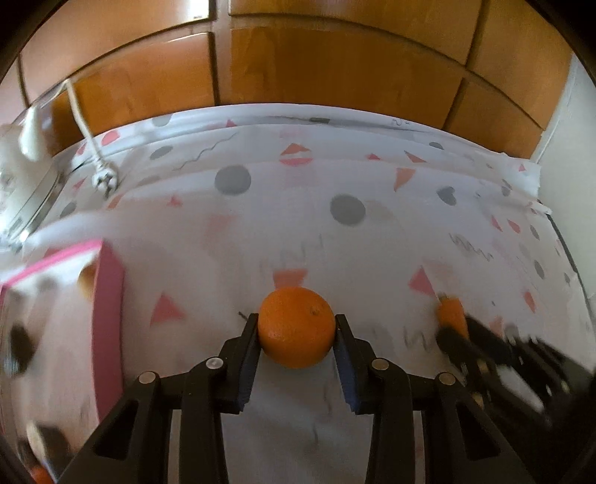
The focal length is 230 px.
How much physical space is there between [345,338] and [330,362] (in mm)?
40

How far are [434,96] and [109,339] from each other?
48.1 centimetres

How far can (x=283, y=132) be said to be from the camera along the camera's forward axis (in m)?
0.242

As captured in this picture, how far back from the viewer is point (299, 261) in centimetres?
15.6

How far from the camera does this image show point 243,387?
0.069 meters

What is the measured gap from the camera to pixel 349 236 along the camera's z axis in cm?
17.2

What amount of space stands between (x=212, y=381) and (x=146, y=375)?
26 mm

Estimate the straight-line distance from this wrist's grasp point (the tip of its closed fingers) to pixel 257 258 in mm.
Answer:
49

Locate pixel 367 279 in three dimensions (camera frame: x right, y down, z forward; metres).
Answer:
(0.050, 0.014, 0.154)

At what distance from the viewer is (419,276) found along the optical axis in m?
0.159

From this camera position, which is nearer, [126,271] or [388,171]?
[126,271]

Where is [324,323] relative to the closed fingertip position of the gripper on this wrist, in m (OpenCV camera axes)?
(0.013, -0.007, -0.035)

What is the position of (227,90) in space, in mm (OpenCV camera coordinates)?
(-92, -228, 238)

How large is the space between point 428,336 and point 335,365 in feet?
0.232

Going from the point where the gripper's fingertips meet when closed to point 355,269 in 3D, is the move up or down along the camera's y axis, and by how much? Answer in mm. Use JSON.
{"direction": "up", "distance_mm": 27}

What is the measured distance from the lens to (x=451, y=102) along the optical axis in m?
0.251

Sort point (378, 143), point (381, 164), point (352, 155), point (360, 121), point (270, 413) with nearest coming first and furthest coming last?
point (270, 413) < point (381, 164) < point (352, 155) < point (378, 143) < point (360, 121)

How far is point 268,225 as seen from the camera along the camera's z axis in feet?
0.554

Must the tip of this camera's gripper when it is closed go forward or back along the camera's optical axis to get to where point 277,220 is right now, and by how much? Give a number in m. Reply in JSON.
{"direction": "forward", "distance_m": 0.042}

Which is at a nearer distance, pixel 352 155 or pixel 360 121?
pixel 352 155

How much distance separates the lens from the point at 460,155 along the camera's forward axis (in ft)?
0.911

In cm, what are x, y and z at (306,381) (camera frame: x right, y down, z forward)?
(0.6, 6.7, 11.3)

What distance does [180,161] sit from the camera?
20.9 centimetres

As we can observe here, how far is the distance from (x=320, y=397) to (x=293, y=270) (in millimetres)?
82

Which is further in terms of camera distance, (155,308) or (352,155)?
(352,155)

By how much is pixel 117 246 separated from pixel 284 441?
17.9cm

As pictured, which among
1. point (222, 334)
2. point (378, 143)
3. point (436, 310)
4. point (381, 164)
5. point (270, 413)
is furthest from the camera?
point (378, 143)
